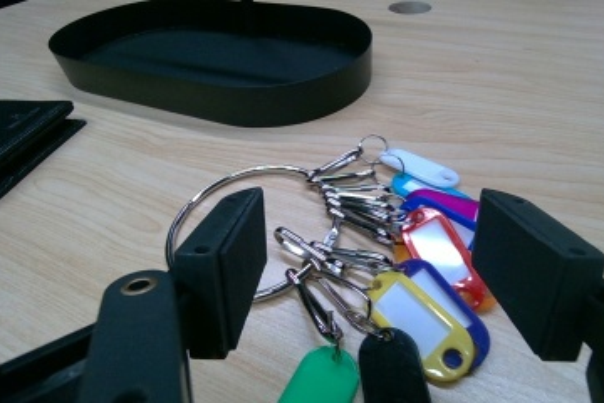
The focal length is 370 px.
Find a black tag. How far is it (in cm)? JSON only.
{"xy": [393, 382], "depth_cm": 12.1}
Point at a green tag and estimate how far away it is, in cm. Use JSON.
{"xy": [324, 380], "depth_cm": 12.4}
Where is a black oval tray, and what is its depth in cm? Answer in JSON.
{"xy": [255, 64], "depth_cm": 32.0}
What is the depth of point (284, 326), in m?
0.144
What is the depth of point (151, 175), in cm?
21.7
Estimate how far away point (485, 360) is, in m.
0.132
